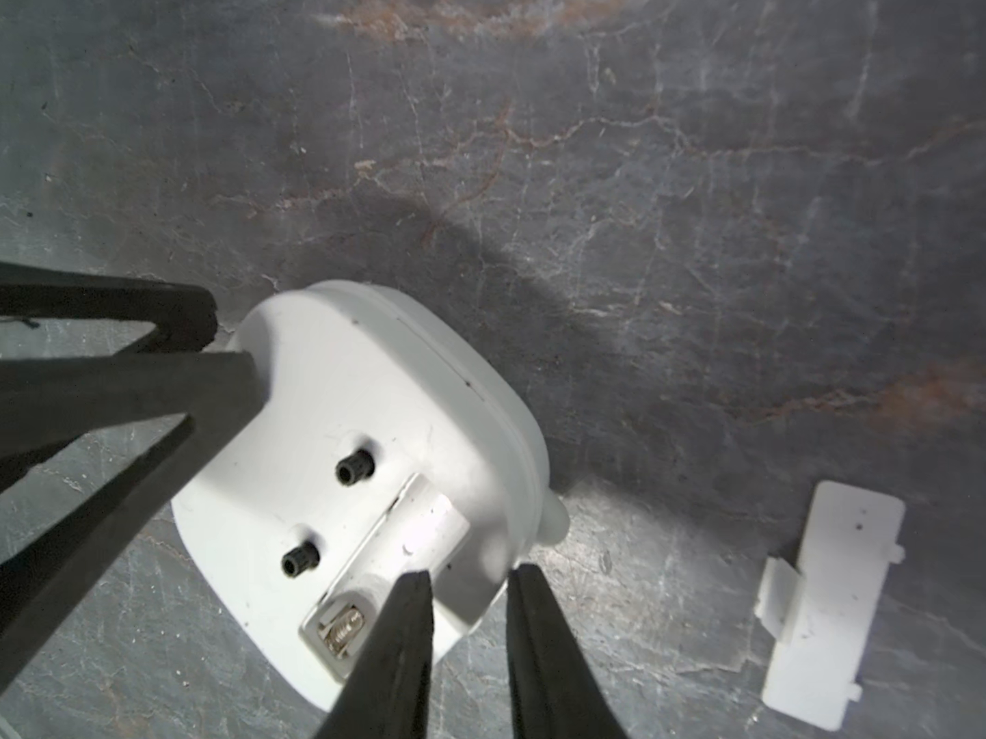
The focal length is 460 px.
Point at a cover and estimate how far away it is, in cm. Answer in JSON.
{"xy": [824, 595], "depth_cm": 11.1}
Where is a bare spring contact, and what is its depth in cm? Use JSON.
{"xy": [341, 634], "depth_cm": 11.8}
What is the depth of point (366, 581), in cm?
11.4
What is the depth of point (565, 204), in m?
0.124
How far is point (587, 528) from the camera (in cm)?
13.1
